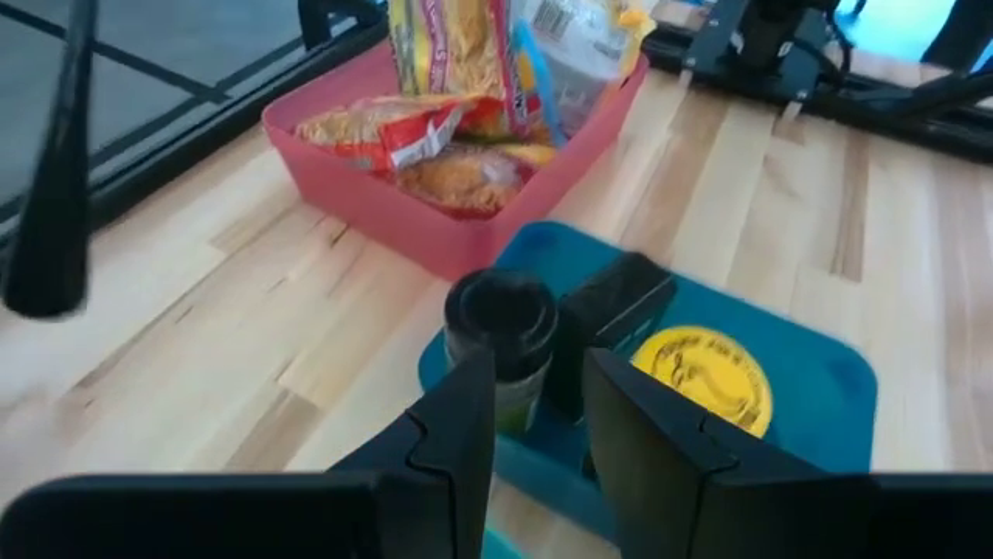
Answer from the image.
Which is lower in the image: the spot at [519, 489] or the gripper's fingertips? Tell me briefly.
The spot at [519, 489] is lower in the image.

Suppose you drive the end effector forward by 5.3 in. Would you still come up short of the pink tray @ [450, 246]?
Yep

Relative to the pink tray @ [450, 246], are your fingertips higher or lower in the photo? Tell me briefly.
The fingertips are lower in the photo.

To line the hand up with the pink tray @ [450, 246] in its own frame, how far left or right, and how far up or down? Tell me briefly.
You'd move 40 mm left and 25 mm down.

